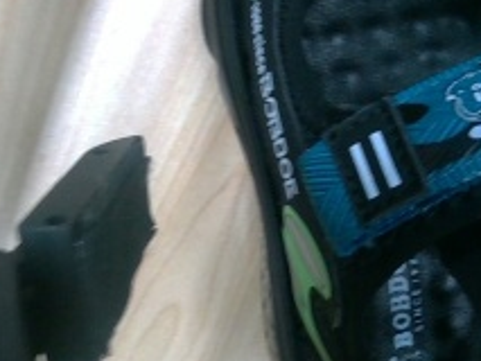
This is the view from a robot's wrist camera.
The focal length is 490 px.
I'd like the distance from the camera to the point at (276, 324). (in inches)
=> 6.0 in.
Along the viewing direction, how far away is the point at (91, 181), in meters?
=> 0.088 m.
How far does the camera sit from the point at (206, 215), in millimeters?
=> 154 mm.
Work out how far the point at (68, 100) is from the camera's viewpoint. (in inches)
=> 5.9 in.
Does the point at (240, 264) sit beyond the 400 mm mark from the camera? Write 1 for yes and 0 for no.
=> 0
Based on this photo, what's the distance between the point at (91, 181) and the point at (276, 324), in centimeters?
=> 8.6 cm.
